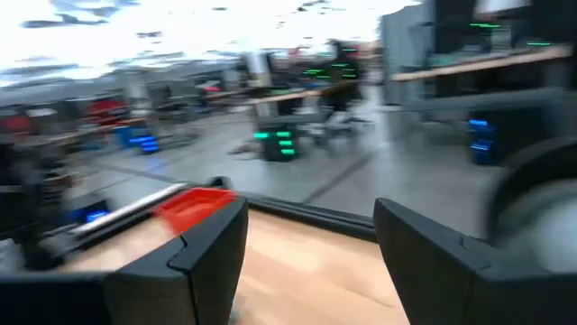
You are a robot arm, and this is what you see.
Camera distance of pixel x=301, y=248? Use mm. 466 millimetres or so.
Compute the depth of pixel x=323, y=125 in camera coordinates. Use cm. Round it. Maybe 348 centimetres.
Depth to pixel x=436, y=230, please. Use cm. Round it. That's 8 centimetres.
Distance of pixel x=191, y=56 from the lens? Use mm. Around 4946 millimetres.
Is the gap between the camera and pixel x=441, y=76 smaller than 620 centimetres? yes
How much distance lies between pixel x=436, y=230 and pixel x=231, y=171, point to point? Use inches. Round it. Just about 147 inches.
